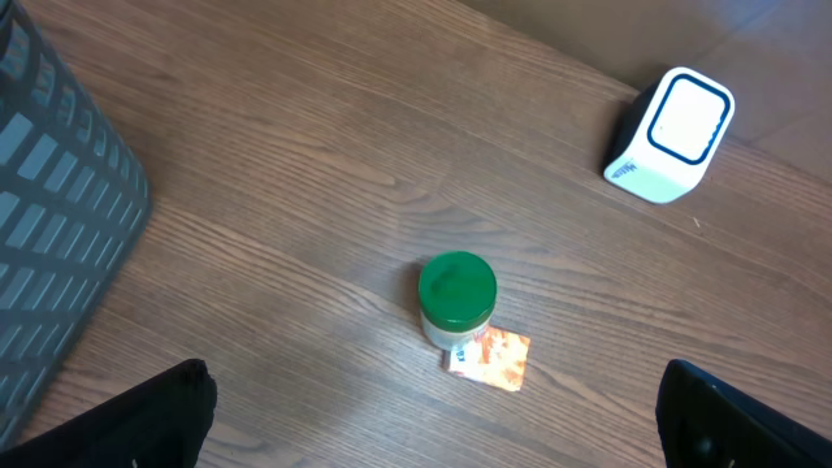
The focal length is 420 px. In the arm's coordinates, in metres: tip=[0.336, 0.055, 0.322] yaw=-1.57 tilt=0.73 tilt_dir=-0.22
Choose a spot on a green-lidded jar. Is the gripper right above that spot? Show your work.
Green-lidded jar: pixel (458, 280)
Going straight down, the gripper lands at: (349, 352)
Error right in the picture ≈ 0.084 m
Error up in the picture ≈ 0.061 m
Picture right, in the arm's axes = (cos(yaw), sin(yaw)) = (cos(-1.57), sin(-1.57)) = (0.001, -1.000)
Picture up, in the arm's axes = (-sin(yaw), cos(yaw)) = (1.000, 0.001)
Move = error right · picture right + error up · picture up = 0.084 · (0.001, -1.000) + 0.061 · (1.000, 0.001) = (0.061, -0.084) m
Target = tip + move = (0.336, 0.055) + (0.061, -0.084) = (0.397, -0.029) m
Length of the move = √(0.061² + (-0.084)²) = 0.104 m
Lined up (within 0.02 m)? 0.104 ≥ 0.02, so no
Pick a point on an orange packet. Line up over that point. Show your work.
Orange packet: pixel (486, 362)
Going straight down, the gripper lands at: (349, 352)
Error right in the picture ≈ 0.129 m
Error up in the picture ≈ -0.007 m
Picture right, in the arm's axes = (cos(yaw), sin(yaw)) = (cos(-1.57), sin(-1.57)) = (0.001, -1.000)
Picture up, in the arm's axes = (-sin(yaw), cos(yaw)) = (1.000, 0.001)
Move = error right · picture right + error up · picture up = 0.129 · (0.001, -1.000) + (-0.007) · (1.000, 0.001) = (-0.007, -0.129) m
Target = tip + move = (0.336, 0.055) + (-0.007, -0.129) = (0.329, -0.074) m
Length of the move = √((-0.007)² + (-0.129)²) = 0.129 m
Lined up to begin with (within 0.02 m)? 0.129 ≥ 0.02, so no
